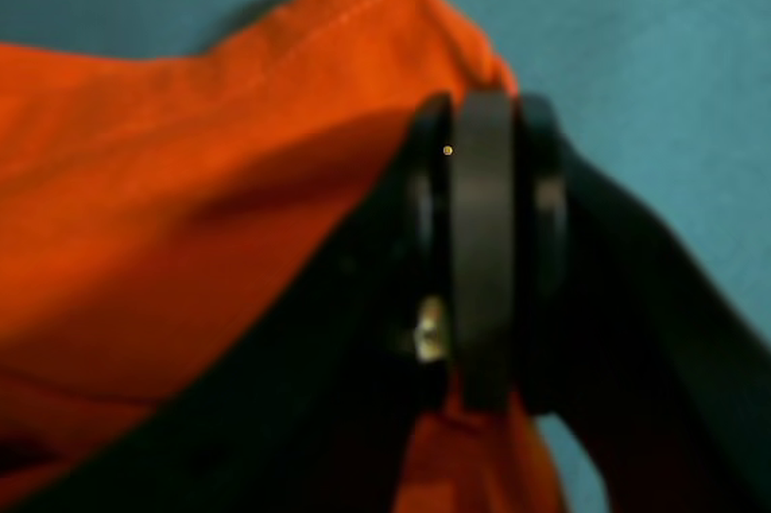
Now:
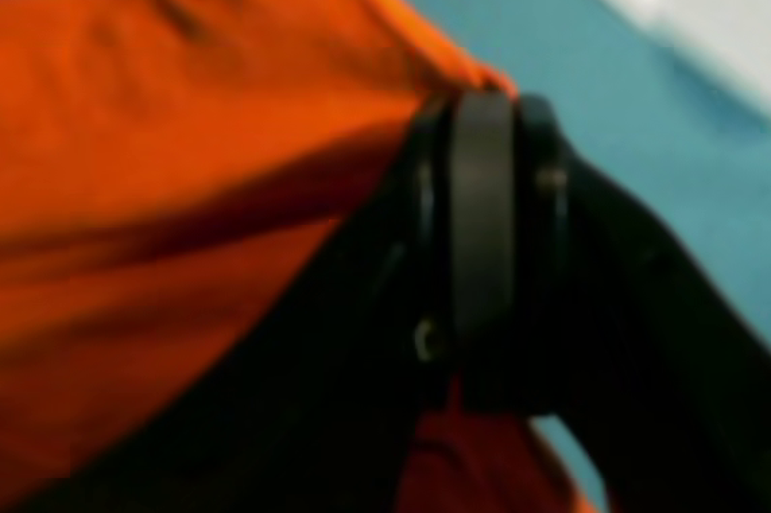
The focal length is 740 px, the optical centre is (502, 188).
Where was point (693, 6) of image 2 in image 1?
out of view
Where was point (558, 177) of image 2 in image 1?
on the gripper
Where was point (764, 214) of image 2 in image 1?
out of view
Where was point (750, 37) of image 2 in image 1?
out of view
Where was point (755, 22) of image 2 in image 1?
out of view
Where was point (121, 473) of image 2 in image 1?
on the gripper
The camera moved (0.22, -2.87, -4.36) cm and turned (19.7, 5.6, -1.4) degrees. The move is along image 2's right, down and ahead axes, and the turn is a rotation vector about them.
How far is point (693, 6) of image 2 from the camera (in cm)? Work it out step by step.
In image 1: out of view, so can't triangulate
Estimated depth ≈ 26.0 cm
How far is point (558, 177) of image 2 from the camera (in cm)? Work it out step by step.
In image 1: it moves with the camera, so can't triangulate
Estimated depth ≈ 9.6 cm
